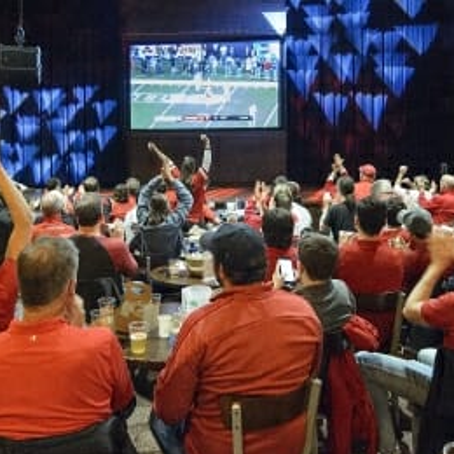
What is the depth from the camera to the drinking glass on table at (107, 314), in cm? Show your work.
Edges: (107, 297), (107, 327)
Physical span parallel to the image plane ~ 12.8 cm
Apparent span = 327 - 297 = 30 px
Focal length ~ 700 px
Distance from the camera = focal length * physical span / apparent span = 700 * 12.8 / 30 = 298.7 cm
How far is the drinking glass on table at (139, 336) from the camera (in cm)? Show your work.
Edges: (137, 321), (138, 354)
Physical span parallel to the image plane ~ 13.1 cm
Apparent span = sqrt((138 - 137)**2 + (354 - 321)**2) = 33 px
Distance from the camera = focal length * physical span / apparent span = 700 * 13.1 / 33 = 277.9 cm
